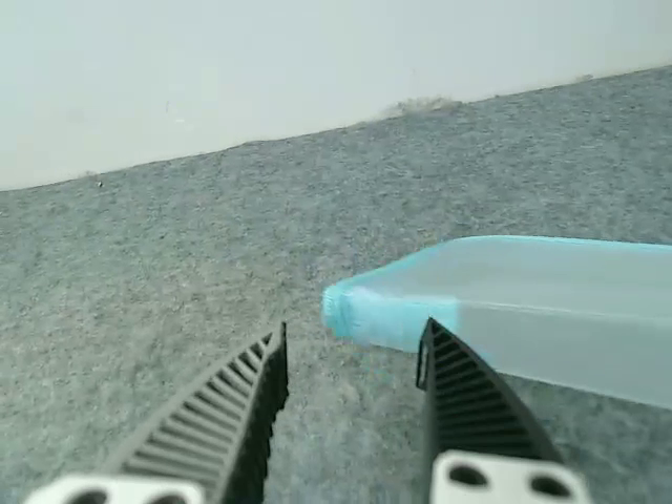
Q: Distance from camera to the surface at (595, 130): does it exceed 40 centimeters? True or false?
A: false
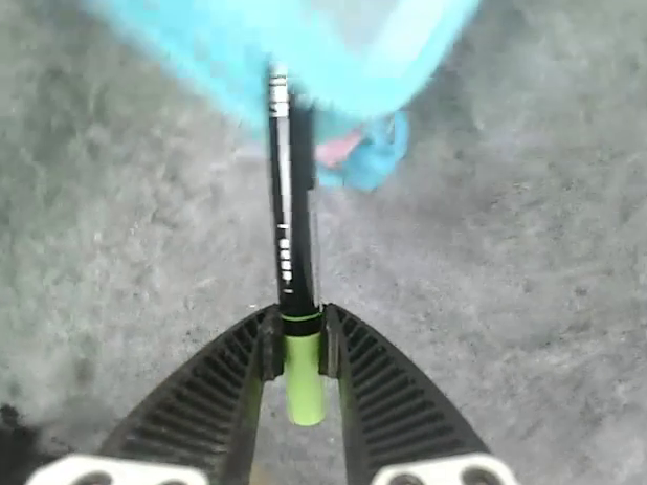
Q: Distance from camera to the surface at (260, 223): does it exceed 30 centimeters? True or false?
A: false
